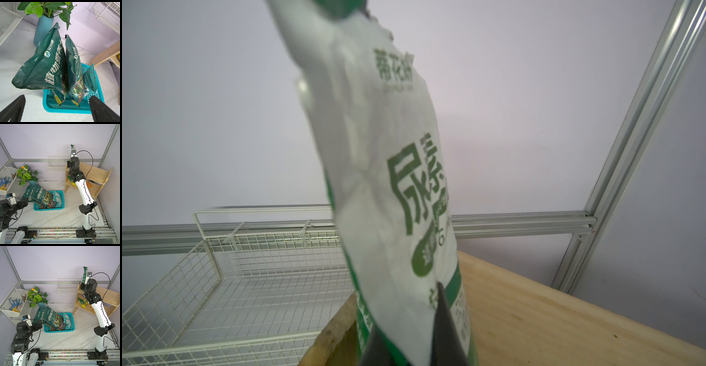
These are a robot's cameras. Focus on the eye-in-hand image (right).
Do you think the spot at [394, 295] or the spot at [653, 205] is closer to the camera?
spot at [394, 295]

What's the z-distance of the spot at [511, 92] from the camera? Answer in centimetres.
31.3

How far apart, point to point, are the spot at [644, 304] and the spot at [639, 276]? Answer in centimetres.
4.0

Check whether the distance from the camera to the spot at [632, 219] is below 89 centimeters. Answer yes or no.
Yes

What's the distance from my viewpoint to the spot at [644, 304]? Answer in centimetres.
35.3

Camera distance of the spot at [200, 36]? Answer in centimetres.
24.0

